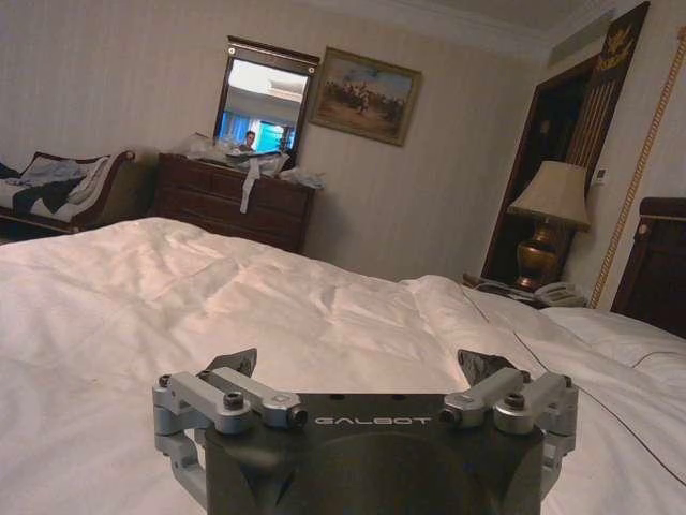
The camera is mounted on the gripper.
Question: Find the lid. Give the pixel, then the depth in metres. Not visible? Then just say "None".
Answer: None

